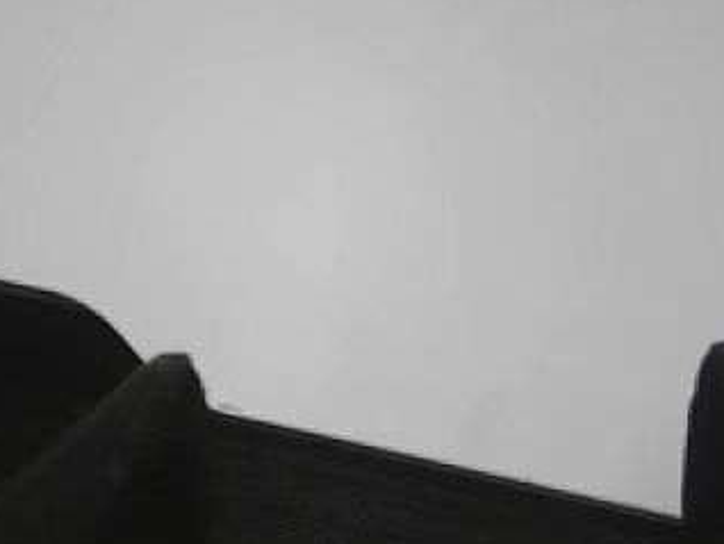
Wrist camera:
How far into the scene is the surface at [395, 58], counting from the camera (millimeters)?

About 359 millimeters

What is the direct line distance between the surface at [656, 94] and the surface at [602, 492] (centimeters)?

About 12.4 centimeters

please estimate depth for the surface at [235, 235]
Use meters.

About 0.346 meters

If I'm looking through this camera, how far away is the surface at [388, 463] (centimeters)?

About 33.8 centimeters

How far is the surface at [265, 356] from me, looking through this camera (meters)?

About 0.333 meters

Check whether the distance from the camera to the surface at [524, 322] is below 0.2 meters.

No

